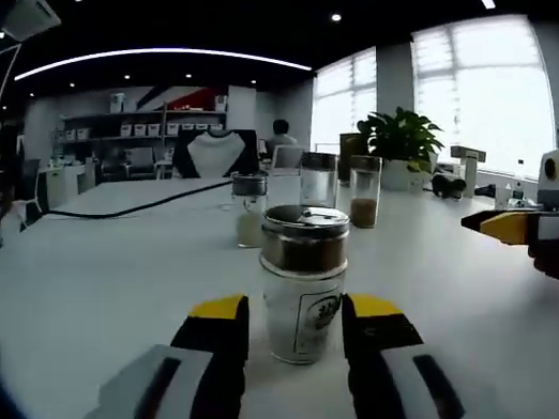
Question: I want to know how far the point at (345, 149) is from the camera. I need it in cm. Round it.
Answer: 109 cm

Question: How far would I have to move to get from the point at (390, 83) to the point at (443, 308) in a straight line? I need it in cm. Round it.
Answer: 314 cm

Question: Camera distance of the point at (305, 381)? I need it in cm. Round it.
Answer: 10 cm

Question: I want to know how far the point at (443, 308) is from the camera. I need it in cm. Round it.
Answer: 15 cm

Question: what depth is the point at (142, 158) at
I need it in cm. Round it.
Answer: 357 cm

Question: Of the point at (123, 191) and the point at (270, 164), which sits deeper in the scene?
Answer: The point at (270, 164)

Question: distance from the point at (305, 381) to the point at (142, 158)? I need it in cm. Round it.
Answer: 443 cm

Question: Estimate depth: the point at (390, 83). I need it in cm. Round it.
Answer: 240 cm

